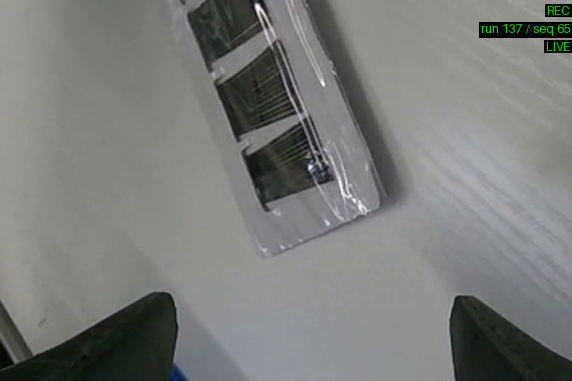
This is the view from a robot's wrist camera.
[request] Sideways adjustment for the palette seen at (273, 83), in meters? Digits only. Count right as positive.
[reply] -0.016
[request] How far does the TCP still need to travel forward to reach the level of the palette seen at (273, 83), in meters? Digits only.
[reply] 0.099
